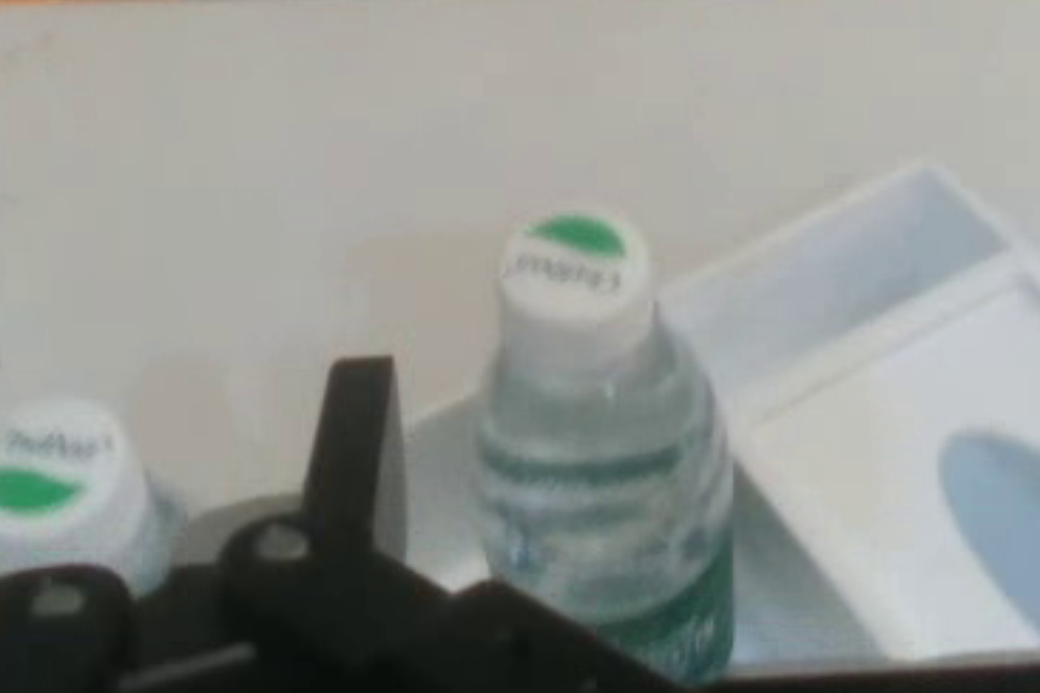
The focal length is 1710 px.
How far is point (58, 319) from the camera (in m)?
0.595
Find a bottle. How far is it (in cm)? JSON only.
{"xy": [603, 435], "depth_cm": 36.2}
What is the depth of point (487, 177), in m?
0.622
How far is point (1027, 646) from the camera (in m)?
0.398
